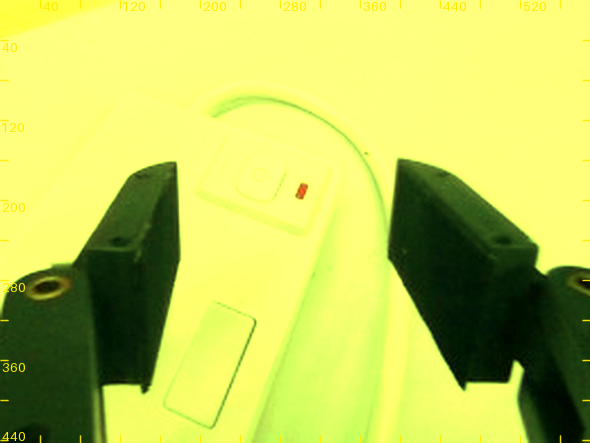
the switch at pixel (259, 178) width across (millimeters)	13
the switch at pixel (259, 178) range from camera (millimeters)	159
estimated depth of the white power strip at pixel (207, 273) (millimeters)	141
